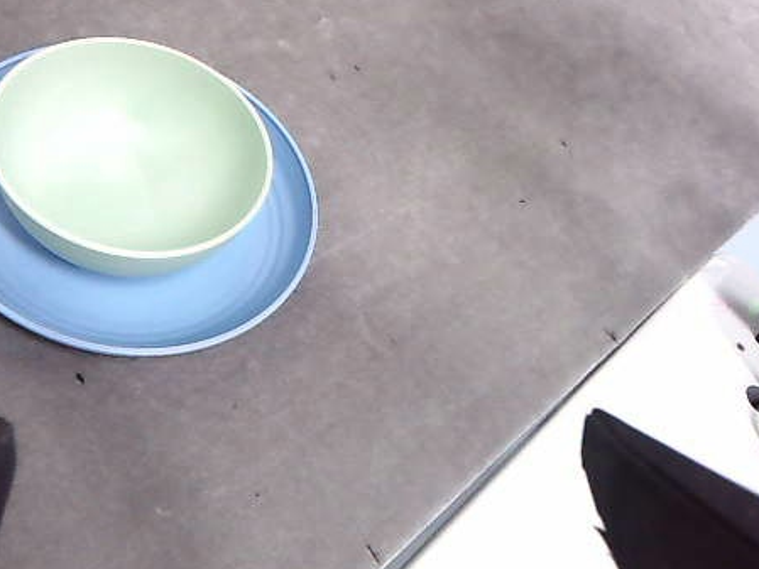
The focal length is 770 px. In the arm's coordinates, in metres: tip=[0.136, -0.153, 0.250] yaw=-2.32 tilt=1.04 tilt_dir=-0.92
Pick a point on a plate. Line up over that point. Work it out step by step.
Plate: at (196, 308)
Spot straight below the gripper: below the picture
Offset right in the picture ≈ 0.007 m
Offset up in the picture ≈ 0.166 m
Picture right, in the arm's axes = (cos(yaw), sin(yaw)) = (cos(-2.32), sin(-2.32)) = (-0.681, -0.732)
Picture up, in the arm's axes = (-sin(yaw), cos(yaw)) = (0.732, -0.681)
Move = offset right * picture right + offset up * picture up = 0.007 * (-0.681, -0.732) + 0.166 * (0.732, -0.681) = (0.117, -0.118) m
Target = tip + move = (0.136, -0.153) + (0.117, -0.118) = (0.253, -0.271) m
Length of the move = sqrt(0.117^2 + (-0.118)^2) = 0.166 m
Lined up already (within 0.02 m)? 0.166 >= 0.02, so no
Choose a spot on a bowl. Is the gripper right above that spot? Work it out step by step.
Bowl: at (129, 156)
Spot straight below the gripper: below the picture
Offset right in the picture ≈ -0.040 m
Offset up in the picture ≈ 0.262 m
Picture right, in the arm's axes = (cos(yaw), sin(yaw)) = (cos(-2.32), sin(-2.32)) = (-0.681, -0.732)
Picture up, in the arm's axes = (-sin(yaw), cos(yaw)) = (0.732, -0.681)
Move = offset right * picture right + offset up * picture up = -0.040 * (-0.681, -0.732) + 0.262 * (0.732, -0.681) = (0.219, -0.149) m
Target = tip + move = (0.136, -0.153) + (0.219, -0.149) = (0.355, -0.302) m
Length of the move = sqrt(0.219^2 + (-0.149)^2) = 0.265 m
Lined up (within 0.02 m)? 0.265 >= 0.02, so no
